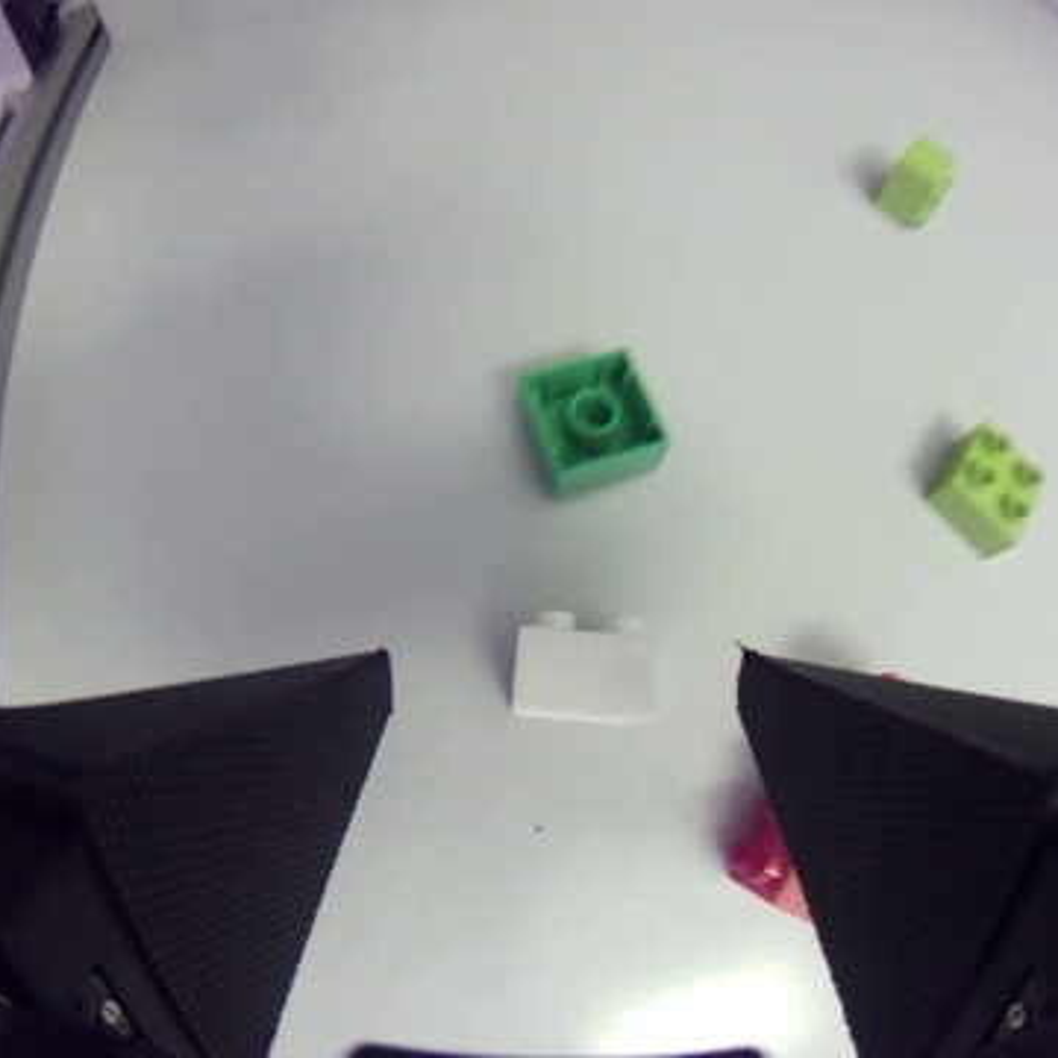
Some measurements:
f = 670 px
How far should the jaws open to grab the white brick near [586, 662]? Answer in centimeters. I'd put it at 2.0 centimeters.
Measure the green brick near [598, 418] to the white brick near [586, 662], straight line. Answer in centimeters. 7.0 centimeters or so.
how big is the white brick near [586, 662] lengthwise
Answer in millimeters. Approximately 31 millimeters.
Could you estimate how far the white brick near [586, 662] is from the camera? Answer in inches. 5.6 inches or so.
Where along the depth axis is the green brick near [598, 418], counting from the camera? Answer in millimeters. Roughly 183 millimeters from the viewpoint.
